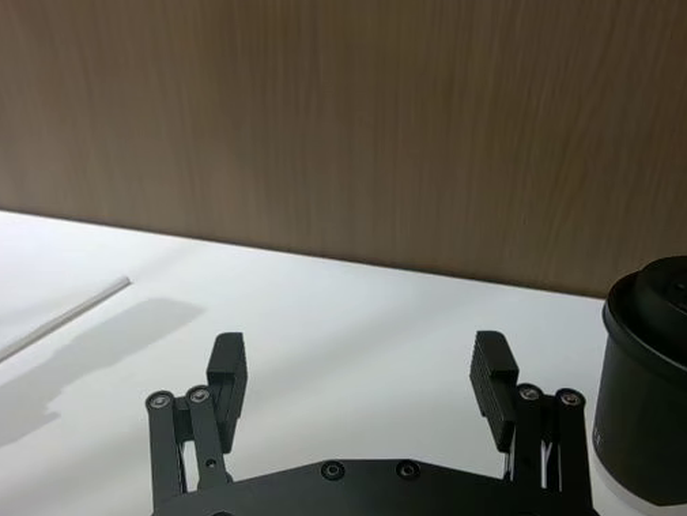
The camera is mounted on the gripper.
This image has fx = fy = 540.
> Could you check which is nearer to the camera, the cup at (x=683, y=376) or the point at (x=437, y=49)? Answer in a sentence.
From the camera's viewpoint, the closer of the cup at (x=683, y=376) and the point at (x=437, y=49) is the cup at (x=683, y=376).
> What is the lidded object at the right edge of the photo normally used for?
It is normally used for holding a drink.
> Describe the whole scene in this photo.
A black two-fingered gripper reaches over a white surface with a brown wood-grain panel behind it. A dark cup with a black lid stands at the right edge, partly cut off, and a thin white stick-like object lies at the left. A soft shadow falls across the surface on the left side.
